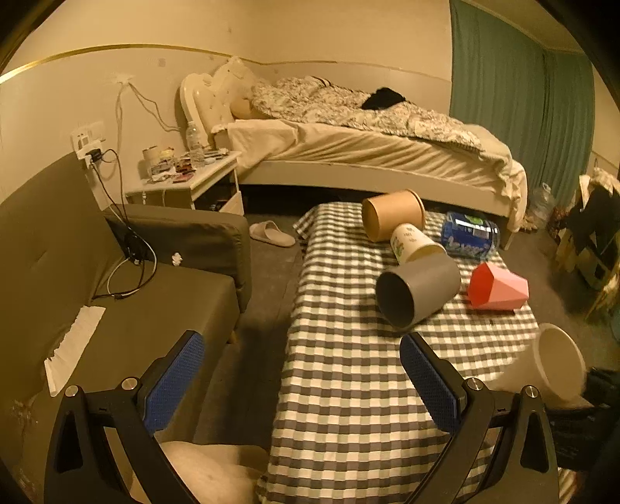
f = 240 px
Question: is the surface at (179, 122) closer than 50 centimetres to the camera
Answer yes or no.
Answer: no

Question: The surface at (337, 147) is less than 63 centimetres from camera, true? Answer yes or no.
Answer: no

Question: Quick check: how far is the surface at (337, 147) from the bed located at (368, 147)? Roughly is fine. Answer in a sentence.
Answer: It comes to 16 centimetres.

Question: If I'm looking through this camera, how far away is the surface at (184, 110)? Roughly is fine. Answer in a sentence.
Answer: It's roughly 97 centimetres from the lens.

Question: which is nearer, the surface at (159, 141) or the surface at (395, 95)
Tell me briefly.
Answer: The surface at (159, 141), it seems.

Question: How far from the camera would you say the surface at (432, 304) is? Roughly is fine. Answer in a sentence.
Answer: That's 24 centimetres.

